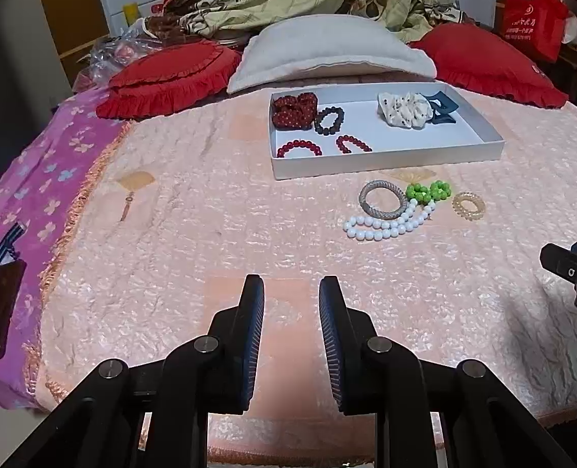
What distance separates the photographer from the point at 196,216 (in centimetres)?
36.5

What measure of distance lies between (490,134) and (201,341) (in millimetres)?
487

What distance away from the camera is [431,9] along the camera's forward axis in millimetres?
884

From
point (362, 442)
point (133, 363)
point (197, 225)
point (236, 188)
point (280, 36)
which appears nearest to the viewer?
point (362, 442)

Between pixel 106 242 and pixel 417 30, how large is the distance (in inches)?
46.99

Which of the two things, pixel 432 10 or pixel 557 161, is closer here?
pixel 557 161

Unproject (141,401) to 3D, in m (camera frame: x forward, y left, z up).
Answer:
(0.066, 0.037, -0.043)

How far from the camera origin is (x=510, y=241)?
0.940 feet

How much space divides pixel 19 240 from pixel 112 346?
0.322m

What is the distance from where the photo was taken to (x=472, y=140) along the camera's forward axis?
0.411 meters

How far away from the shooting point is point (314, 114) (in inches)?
18.61

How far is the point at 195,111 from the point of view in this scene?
0.556 metres

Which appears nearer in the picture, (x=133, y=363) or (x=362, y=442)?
(x=362, y=442)

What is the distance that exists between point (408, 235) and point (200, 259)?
21.9 cm

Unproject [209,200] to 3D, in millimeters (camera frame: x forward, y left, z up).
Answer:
(382, 99, 42)

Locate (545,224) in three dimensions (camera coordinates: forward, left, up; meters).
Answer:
(0.291, -0.314, 0.005)

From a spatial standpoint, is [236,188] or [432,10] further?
[432,10]

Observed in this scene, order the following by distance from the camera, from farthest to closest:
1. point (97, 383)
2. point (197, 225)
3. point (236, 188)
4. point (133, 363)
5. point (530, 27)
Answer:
1. point (530, 27)
2. point (236, 188)
3. point (197, 225)
4. point (133, 363)
5. point (97, 383)

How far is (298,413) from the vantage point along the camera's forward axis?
21.1cm

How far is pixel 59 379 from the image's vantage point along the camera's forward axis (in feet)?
0.720

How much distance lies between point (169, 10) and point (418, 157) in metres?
1.098

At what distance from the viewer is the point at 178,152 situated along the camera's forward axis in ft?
1.541

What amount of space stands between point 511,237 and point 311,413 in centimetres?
27.7
